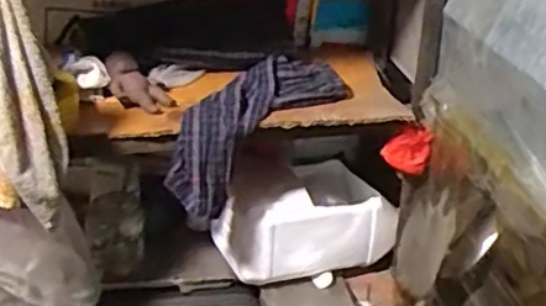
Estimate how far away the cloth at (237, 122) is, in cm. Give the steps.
Edge pixels: (177, 199), (323, 62)
Real span ≈ 27.6 cm
Span in pixels = sqrt((323 - 177)^2 + (199 - 62)^2) = 200 px
Focal length ≈ 750 px
Distance from the camera = focal length * real span / span in pixels = 750 * 27.6 / 200 = 103.5 cm
